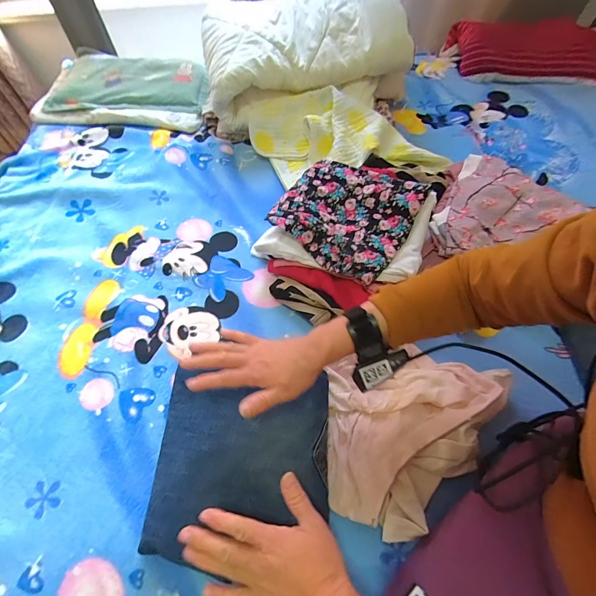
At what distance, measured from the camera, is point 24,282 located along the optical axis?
2.045 feet

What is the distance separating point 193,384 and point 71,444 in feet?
0.885

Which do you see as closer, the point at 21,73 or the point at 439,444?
the point at 439,444

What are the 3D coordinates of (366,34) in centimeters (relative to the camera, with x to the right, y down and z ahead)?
(16.2, -62.4, 74.3)

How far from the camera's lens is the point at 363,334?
37.8 cm

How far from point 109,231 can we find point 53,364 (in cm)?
30.8

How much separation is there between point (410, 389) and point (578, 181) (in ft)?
2.369

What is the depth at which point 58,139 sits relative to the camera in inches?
33.68

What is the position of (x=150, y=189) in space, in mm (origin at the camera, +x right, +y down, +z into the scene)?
(-354, -259, 751)

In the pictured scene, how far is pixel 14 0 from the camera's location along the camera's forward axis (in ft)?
3.274

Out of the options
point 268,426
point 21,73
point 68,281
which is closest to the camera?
point 268,426

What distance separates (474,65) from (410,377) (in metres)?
1.108

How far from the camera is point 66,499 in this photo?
0.433m

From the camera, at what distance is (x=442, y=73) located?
1064mm

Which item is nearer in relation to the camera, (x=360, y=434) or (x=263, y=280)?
(x=360, y=434)

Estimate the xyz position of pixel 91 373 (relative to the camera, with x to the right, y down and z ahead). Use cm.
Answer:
(-35.0, 12.7, 53.1)

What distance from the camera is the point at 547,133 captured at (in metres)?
0.886

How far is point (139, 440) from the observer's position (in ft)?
1.554

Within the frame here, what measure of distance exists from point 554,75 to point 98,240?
1.428m

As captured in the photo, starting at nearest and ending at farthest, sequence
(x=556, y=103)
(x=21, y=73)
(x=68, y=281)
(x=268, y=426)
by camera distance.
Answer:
(x=268, y=426) < (x=68, y=281) < (x=556, y=103) < (x=21, y=73)

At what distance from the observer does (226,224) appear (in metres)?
0.708

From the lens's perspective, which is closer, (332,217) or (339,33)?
(332,217)

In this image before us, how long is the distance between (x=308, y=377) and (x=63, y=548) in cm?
38.8
